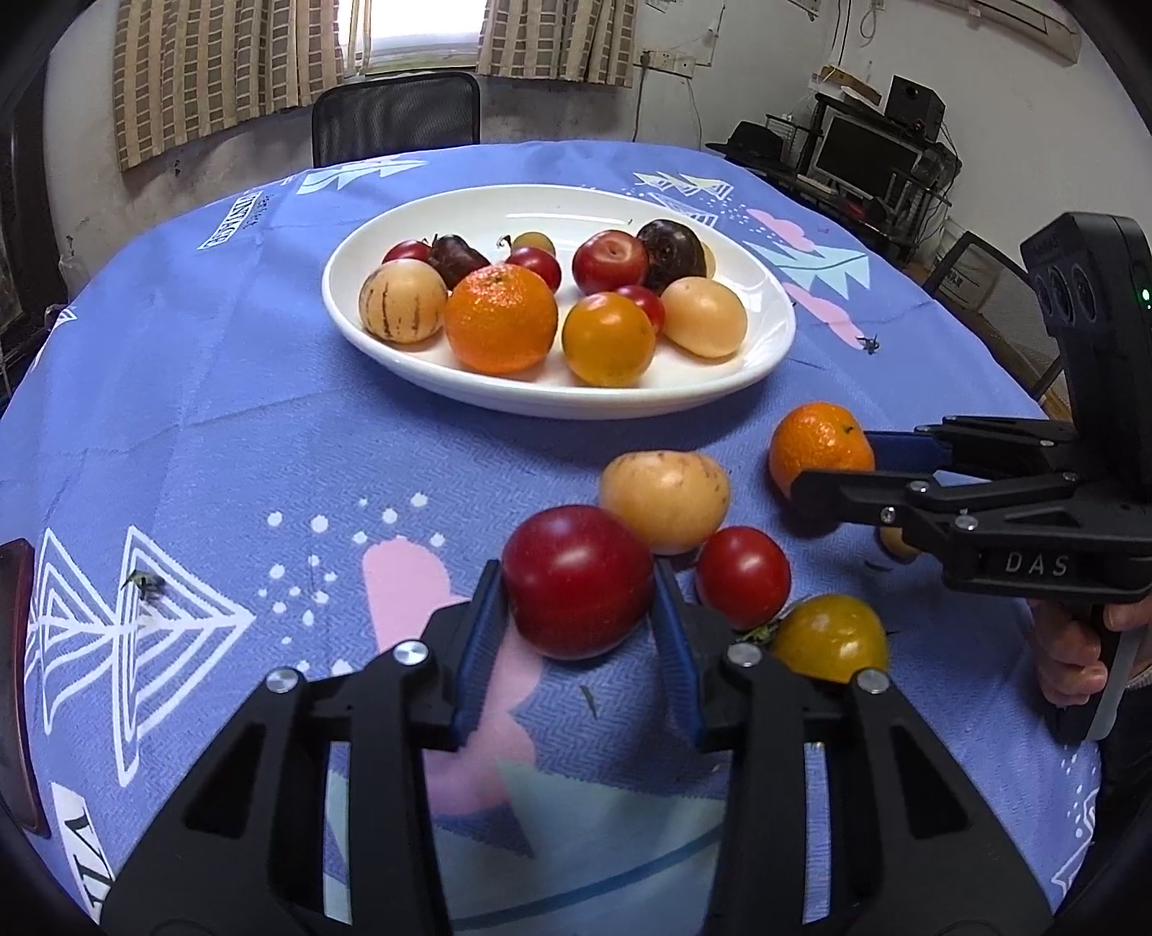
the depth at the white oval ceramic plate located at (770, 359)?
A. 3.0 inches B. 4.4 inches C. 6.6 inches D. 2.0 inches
C. 6.6 inches
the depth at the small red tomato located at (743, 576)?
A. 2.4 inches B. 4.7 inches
B. 4.7 inches
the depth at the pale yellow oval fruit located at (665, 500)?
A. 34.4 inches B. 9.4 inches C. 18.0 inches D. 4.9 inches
D. 4.9 inches
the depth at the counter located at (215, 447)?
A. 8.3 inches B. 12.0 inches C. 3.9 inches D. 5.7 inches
D. 5.7 inches
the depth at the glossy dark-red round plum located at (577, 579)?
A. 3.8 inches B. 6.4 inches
A. 3.8 inches
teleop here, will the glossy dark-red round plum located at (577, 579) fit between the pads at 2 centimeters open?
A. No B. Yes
A. No
